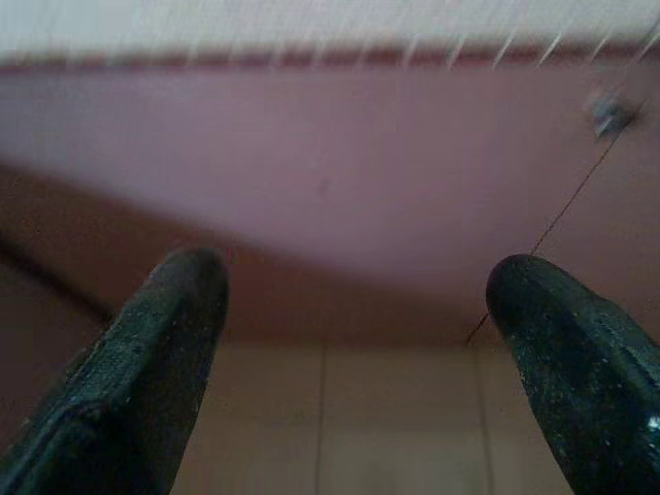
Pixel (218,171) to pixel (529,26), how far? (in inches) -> I'd say 11.2 inches.
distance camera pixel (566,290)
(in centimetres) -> Depth: 7.9 centimetres.
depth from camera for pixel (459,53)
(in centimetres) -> Close to 19.1 centimetres.
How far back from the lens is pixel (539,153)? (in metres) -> I'd say 0.333 metres.
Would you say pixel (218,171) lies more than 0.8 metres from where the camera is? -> no
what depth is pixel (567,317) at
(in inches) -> Its depth is about 2.9 inches.
